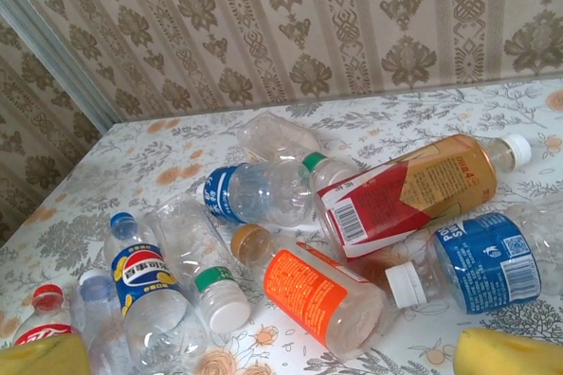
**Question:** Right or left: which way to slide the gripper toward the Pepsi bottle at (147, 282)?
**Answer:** Left

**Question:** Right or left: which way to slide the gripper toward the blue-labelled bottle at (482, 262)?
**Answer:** Right

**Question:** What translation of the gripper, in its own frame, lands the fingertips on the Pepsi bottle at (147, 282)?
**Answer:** Left by 10.9 cm / down by 13.5 cm / forward by 21.2 cm

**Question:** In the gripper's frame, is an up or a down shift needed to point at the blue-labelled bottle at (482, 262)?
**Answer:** Down

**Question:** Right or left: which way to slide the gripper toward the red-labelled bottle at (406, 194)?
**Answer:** Right

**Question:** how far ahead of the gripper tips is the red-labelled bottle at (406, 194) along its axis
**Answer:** 19.9 cm

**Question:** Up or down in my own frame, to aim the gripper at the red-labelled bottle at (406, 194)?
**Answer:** Down

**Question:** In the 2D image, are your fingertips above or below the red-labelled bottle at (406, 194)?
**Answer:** Below

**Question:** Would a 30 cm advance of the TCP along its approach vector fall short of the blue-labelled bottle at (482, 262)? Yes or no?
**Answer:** No

